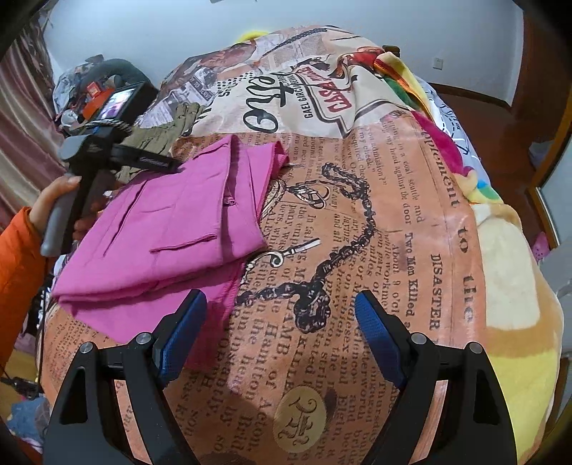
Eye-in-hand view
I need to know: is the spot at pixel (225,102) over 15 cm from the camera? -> yes
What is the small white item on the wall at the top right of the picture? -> A wall outlet
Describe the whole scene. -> A bed in a room is covered with a brown patterned cloth, with a folded pink garment lying on it and more colourful fabrics around it. A person in an orange sleeve holds a black handheld device at the left, and black gripper fingers reach in from the bottom. Behind the bed are a pale wall, a curtain on the left and a dark floor on the right.
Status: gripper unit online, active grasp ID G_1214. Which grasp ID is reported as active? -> The active grasp ID is G_1214.
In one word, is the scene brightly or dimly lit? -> Brightly
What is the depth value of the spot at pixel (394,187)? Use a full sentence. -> The picture puts the spot at pixel (394,187) at a depth of 20.8 cm.
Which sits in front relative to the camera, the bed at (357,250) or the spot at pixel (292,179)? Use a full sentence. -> Comparing how far the bed at (357,250) and the spot at pixel (292,179) are from the camera, the nearer is the bed at (357,250).
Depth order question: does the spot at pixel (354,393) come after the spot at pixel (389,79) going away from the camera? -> no
